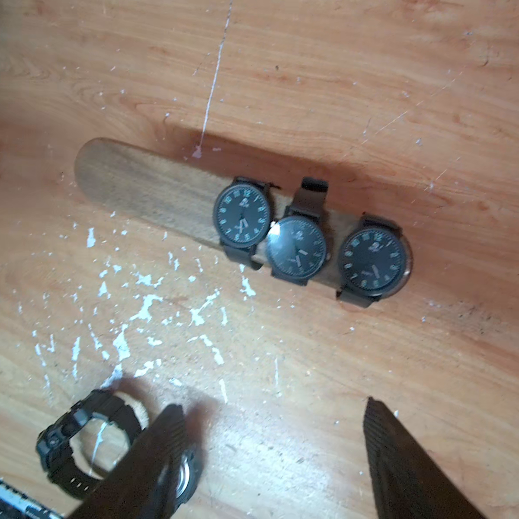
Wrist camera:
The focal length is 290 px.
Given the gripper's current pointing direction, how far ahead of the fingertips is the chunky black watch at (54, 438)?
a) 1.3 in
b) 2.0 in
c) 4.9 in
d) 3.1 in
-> d
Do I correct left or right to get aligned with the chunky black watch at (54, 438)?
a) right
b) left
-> b
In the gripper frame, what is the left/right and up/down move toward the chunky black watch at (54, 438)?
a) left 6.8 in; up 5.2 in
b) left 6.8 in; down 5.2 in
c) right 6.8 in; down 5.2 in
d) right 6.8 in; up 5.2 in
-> b
